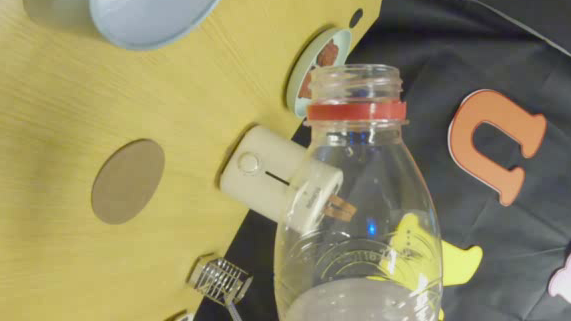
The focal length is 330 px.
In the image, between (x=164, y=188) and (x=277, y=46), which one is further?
(x=277, y=46)

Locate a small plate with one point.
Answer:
[319,65]

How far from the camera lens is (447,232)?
768mm

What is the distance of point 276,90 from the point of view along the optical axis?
526mm

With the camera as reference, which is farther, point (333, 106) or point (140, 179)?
point (140, 179)

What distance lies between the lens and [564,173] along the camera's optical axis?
2.521 feet

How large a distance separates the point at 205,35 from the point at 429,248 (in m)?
0.304

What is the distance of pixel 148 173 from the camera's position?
13.31 inches

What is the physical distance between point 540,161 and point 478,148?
0.788ft

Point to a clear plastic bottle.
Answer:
(358,245)

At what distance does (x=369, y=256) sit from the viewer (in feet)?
0.294

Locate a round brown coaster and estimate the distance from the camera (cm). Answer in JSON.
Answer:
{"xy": [129, 181], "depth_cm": 31.4}

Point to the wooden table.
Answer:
[10, 245]

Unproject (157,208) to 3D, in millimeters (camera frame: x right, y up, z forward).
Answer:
(-164, -63, 389)

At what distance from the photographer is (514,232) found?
29.81 inches

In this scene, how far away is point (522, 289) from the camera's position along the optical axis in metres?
0.735

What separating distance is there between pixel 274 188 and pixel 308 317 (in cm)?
36.1

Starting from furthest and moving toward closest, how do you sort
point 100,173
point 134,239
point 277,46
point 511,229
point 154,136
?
point 511,229, point 277,46, point 134,239, point 154,136, point 100,173

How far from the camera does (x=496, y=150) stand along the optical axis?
0.789 metres

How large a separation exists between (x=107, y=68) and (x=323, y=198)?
0.720 feet

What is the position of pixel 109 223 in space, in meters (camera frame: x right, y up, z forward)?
(-0.191, -0.068, 0.308)
